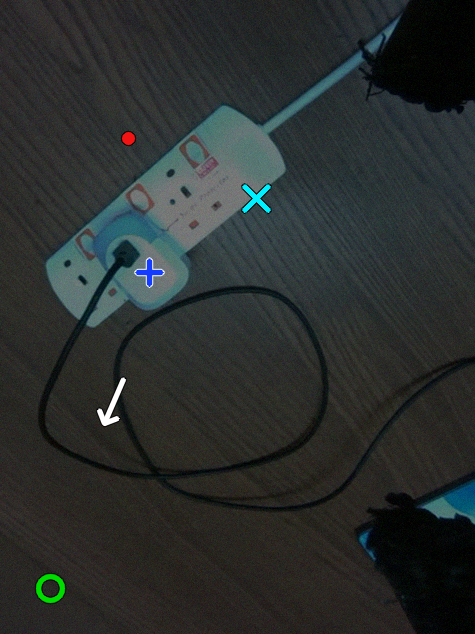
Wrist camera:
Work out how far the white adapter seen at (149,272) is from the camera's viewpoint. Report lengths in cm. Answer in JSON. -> {"value_cm": 30.4}
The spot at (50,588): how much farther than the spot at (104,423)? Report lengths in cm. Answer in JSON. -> {"value_cm": 6.7}
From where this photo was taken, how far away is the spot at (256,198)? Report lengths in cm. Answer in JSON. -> {"value_cm": 34.1}
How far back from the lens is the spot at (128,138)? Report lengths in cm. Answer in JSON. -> {"value_cm": 32.3}
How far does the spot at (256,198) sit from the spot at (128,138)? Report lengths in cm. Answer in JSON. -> {"value_cm": 10.9}
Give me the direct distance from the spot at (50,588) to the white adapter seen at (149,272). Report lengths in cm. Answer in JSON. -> {"value_cm": 40.7}
